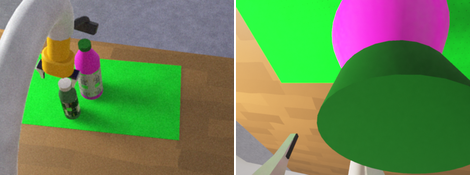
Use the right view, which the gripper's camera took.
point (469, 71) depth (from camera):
20 cm
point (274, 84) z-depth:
31 cm
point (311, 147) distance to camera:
52 cm
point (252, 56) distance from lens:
26 cm
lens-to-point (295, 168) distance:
77 cm
